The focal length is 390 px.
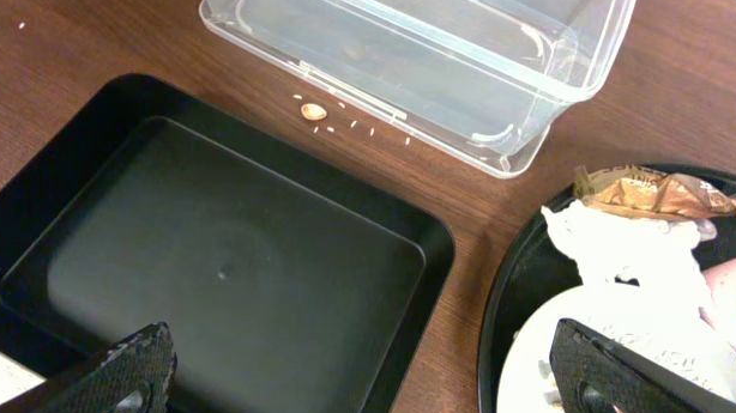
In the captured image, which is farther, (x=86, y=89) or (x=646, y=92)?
(x=646, y=92)

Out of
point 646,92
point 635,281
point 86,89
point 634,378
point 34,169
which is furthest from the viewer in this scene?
point 646,92

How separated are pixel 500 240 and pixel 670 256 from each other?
115 mm

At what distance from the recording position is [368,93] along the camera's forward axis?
0.332 m

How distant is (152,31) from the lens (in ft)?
1.121

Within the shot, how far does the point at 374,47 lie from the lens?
0.922ft

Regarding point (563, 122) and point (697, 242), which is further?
point (563, 122)

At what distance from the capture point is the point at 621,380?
0.071 meters

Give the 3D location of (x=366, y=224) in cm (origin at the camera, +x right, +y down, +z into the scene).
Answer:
(-0.1, 1.3, 29.3)

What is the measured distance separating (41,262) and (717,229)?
0.513 metres

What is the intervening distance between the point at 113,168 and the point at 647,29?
527 mm

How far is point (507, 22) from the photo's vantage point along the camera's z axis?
1.259 ft

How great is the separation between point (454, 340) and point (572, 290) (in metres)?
0.088

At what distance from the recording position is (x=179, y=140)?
0.303 meters

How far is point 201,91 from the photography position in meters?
0.324

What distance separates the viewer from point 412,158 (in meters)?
0.321

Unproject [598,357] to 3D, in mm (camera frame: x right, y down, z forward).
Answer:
(46, 30, 77)

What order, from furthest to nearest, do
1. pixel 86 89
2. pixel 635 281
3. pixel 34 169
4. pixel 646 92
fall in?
pixel 646 92
pixel 86 89
pixel 635 281
pixel 34 169

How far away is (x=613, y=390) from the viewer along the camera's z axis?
0.241 feet

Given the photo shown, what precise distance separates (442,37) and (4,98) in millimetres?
340

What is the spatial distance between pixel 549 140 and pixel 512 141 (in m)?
0.048

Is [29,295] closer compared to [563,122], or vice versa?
[29,295]

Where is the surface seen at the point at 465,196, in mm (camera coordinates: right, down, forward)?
(78, -8, 313)
